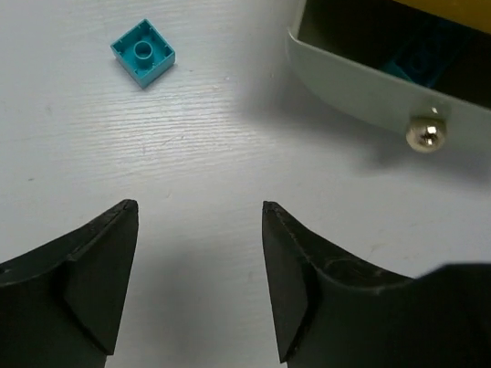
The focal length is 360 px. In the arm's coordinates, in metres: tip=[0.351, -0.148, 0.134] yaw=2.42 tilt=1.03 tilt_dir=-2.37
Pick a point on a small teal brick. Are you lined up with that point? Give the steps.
Small teal brick: pixel (141, 51)
Spot straight below the gripper: (185, 212)
Gap right in the image: about -0.033 m
Gap up in the image: about 0.112 m
Image right, in the arm's axes = (cos(yaw), sin(yaw)) = (cos(2.42), sin(2.42)) = (-0.751, 0.661)
Image up, in the arm's axes = (-sin(yaw), cos(yaw)) = (-0.661, -0.751)
Move = gap right * image right + gap up * image up = -0.033 * (-0.751, 0.661) + 0.112 * (-0.661, -0.751) = (-0.049, -0.106) m
New position = tip + move = (0.351, -0.148) + (-0.049, -0.106) = (0.302, -0.254) m
Distance to move = sqrt((-0.049)^2 + (-0.106)^2) = 0.117 m
Lined up (within 0.02 m)? 0.117 >= 0.02, so no
